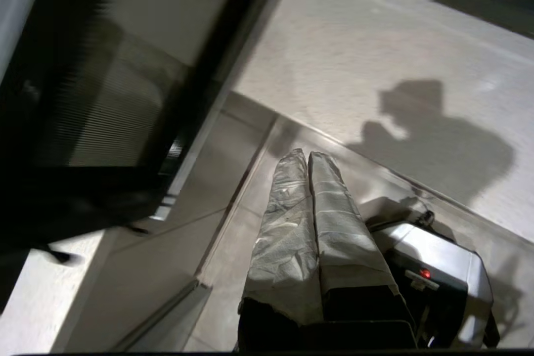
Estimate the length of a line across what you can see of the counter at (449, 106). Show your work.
Real size ≈ 19.4 cm
Edges: (413, 178), (491, 25)
Size in the image = √((491 − 413)² + (178 − 25)²) = 172 px
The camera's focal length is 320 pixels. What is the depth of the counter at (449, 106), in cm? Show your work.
Distance = focal length × real size / size in the image = 320 × 19.4 / 172 = 36.1 cm
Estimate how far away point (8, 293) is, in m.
0.52
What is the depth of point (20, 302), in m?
0.52
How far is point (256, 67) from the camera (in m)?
0.41
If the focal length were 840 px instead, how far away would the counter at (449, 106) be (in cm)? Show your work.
Distance = focal length × real size / size in the image = 840 × 19.4 / 172 = 94.7 cm
